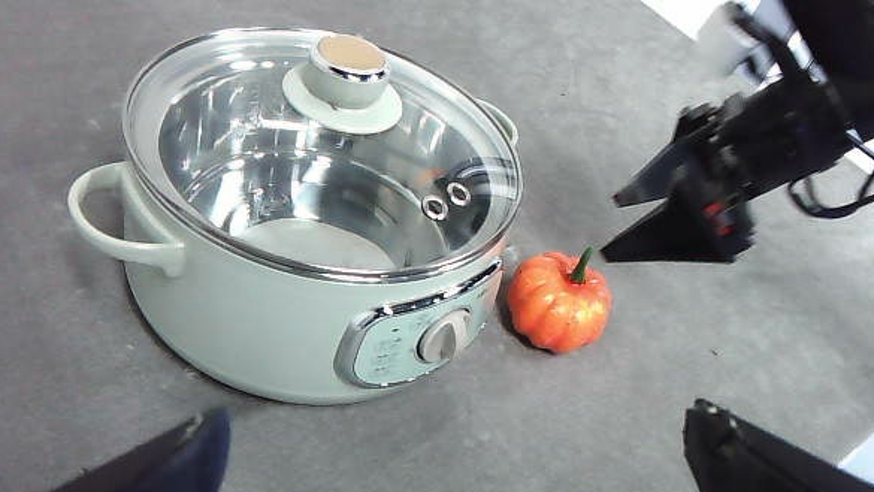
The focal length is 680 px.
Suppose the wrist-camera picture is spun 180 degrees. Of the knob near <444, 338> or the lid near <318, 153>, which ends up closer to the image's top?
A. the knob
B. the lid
A

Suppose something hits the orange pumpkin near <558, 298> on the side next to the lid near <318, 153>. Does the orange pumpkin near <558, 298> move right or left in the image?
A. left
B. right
B

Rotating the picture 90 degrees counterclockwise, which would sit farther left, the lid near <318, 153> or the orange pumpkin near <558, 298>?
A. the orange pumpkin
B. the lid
B

